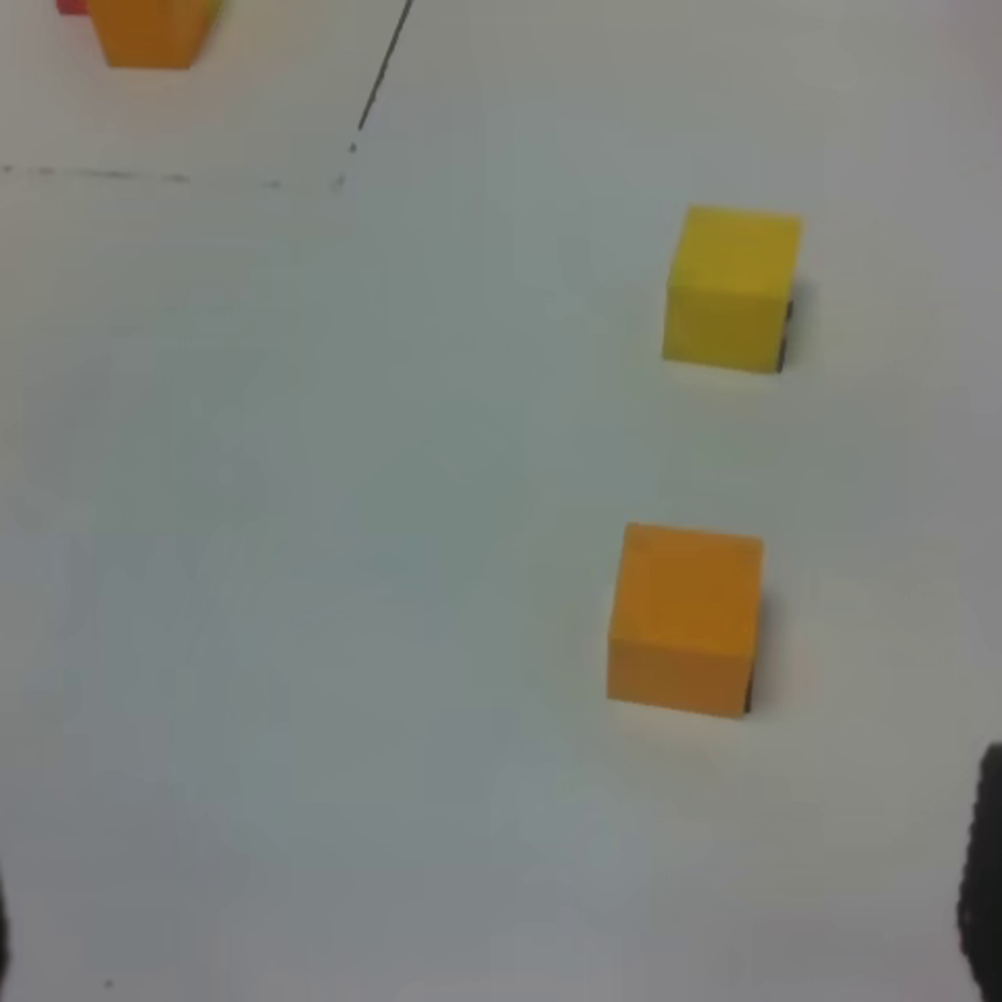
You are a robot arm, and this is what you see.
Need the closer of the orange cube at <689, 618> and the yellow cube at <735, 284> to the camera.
The orange cube, it seems.

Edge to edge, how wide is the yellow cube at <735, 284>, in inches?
1.6in or so.

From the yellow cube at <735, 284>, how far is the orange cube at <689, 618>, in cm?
approx 13.2cm

